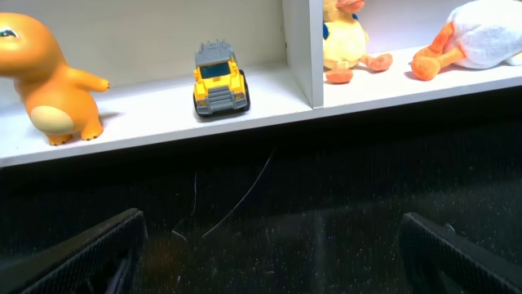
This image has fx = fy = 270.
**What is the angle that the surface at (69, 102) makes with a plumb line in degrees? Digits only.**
14

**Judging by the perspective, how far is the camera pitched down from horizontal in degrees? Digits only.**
35

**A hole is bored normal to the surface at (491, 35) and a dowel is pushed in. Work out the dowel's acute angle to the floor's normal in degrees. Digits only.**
74

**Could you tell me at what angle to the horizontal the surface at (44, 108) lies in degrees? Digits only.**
70

